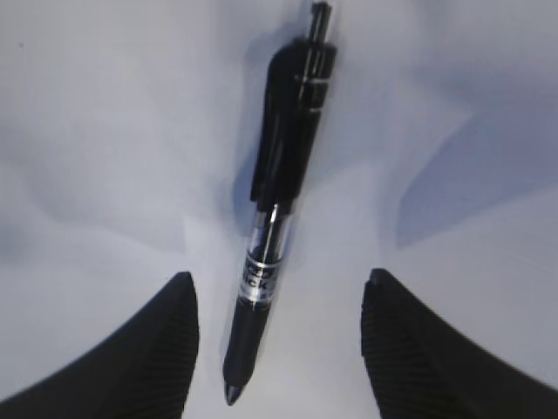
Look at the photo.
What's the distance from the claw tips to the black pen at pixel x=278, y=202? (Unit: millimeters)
roughly 23 mm
